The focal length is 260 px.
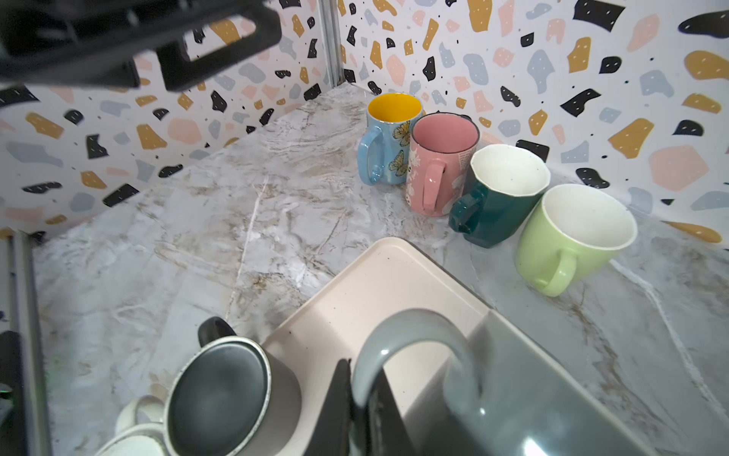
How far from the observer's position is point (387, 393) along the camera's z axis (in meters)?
0.075

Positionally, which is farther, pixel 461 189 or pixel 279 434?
pixel 461 189

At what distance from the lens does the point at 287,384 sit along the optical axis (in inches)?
9.34

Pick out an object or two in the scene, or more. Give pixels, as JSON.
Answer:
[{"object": "grey mug", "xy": [532, 394]}]

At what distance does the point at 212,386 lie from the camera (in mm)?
199

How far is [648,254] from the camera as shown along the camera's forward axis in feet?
1.121

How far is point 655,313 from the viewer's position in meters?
0.297

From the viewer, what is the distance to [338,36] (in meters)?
0.660

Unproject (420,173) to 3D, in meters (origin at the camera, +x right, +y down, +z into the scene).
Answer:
(0.083, -0.065, 0.347)

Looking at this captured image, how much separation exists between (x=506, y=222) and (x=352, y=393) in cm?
29.3

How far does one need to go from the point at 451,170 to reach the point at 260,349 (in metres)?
0.280

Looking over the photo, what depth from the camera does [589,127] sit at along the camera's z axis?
0.401 meters

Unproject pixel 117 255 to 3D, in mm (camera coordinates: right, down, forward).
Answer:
(-381, 44, 404)

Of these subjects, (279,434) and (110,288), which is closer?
(279,434)

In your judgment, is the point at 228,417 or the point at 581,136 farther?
the point at 581,136

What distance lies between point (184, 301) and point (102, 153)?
1.162 ft

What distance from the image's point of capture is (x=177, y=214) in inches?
17.64

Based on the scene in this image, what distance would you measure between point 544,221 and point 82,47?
333 millimetres
